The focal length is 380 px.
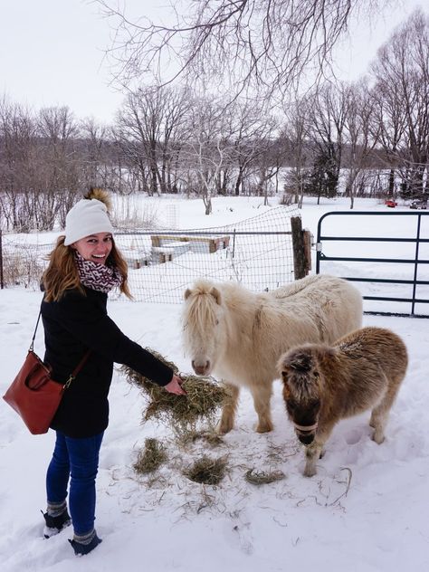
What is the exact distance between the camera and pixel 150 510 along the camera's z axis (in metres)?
2.43

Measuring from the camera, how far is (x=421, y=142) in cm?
2327

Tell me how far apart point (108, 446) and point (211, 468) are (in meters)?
0.93

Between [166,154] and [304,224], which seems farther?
[166,154]

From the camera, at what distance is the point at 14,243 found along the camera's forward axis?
36.1 ft

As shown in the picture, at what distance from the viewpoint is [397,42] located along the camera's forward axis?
34.3 ft

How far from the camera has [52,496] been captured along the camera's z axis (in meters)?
2.22

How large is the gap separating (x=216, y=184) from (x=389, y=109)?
19524 millimetres

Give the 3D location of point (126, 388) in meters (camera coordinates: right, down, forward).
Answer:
(-0.97, 1.13, 4.14)

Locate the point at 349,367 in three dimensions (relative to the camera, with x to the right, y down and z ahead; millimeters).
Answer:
(982, 594, 2727)

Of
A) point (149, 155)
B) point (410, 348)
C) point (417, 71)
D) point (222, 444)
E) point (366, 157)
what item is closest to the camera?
point (222, 444)

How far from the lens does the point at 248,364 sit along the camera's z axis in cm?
324

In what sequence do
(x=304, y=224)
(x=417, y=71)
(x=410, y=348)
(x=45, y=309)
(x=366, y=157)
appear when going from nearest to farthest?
(x=45, y=309)
(x=410, y=348)
(x=417, y=71)
(x=304, y=224)
(x=366, y=157)

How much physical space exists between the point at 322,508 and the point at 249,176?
37.6m

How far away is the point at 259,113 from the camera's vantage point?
529cm

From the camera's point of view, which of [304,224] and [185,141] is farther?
[185,141]

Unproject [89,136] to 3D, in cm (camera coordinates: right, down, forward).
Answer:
(-1519, -1815, 4553)

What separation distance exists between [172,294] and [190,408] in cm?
564

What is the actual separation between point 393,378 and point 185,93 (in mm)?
4012

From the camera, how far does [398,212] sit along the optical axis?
597 cm

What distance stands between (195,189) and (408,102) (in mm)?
21094

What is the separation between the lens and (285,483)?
265cm

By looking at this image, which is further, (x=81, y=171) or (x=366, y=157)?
(x=366, y=157)
